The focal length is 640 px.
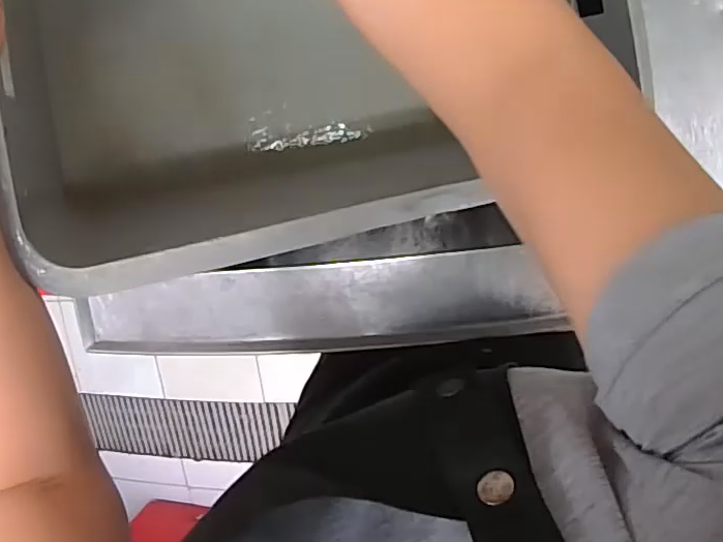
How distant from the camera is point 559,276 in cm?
25.5

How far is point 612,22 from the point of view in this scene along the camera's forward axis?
50.1 cm

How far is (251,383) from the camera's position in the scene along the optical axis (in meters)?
1.72

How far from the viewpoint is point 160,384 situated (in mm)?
1760

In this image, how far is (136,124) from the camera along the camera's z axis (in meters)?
0.64

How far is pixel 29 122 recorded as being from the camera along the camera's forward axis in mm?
586

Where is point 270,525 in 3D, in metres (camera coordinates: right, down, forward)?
(-0.042, 0.130, 0.302)

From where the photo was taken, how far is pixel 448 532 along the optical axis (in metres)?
0.26

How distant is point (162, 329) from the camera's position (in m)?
0.70

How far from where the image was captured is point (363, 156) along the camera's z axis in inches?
26.76
